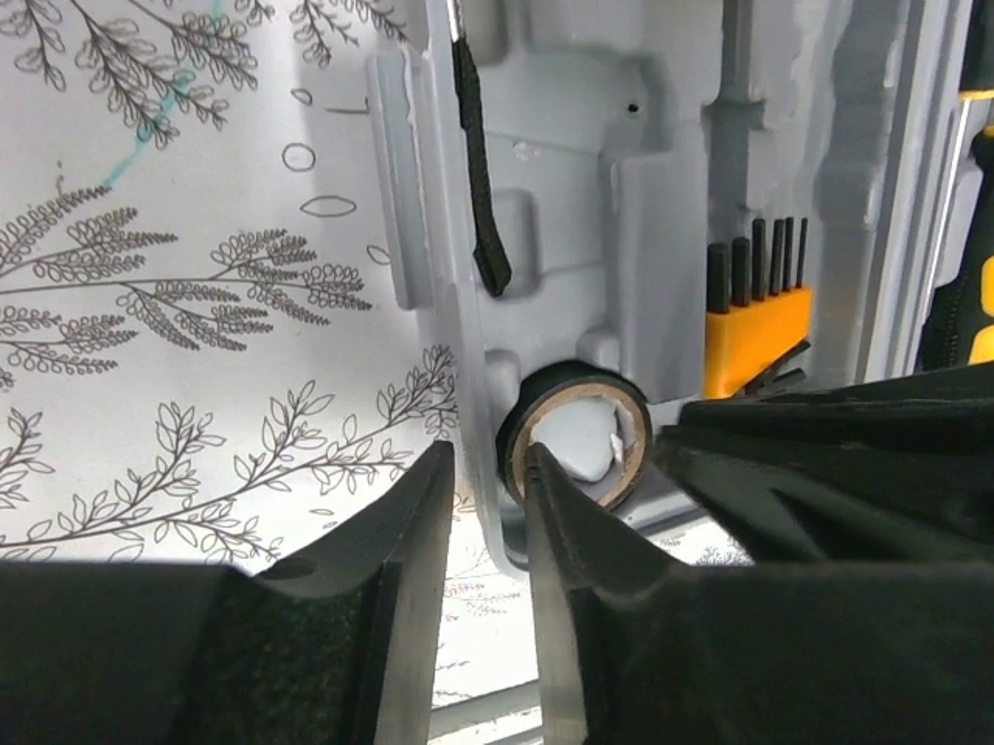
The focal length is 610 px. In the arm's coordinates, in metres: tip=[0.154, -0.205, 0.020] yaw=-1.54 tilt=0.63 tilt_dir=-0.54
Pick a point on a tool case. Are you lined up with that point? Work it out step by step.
Tool case: pixel (629, 132)
Going straight down, the gripper lands at: (485, 456)
Gap right in the picture ≈ 0.033 m
Gap up in the picture ≈ 0.075 m
Picture right, in the arm's axes = (cos(yaw), sin(yaw)) = (cos(-1.54), sin(-1.54)) = (0.031, -1.000)
Picture up, in the arm's axes = (-sin(yaw), cos(yaw)) = (1.000, 0.031)
Move = gap right × picture right + gap up × picture up = 0.033 × (0.031, -1.000) + 0.075 × (1.000, 0.031) = (0.076, -0.031) m
Target = tip + move = (0.154, -0.205) + (0.076, -0.031) = (0.230, -0.236) m
Length of the move = √(0.076² + (-0.031)²) = 0.082 m
Lined up (within 0.02 m)? 0.082 ≥ 0.02, so no
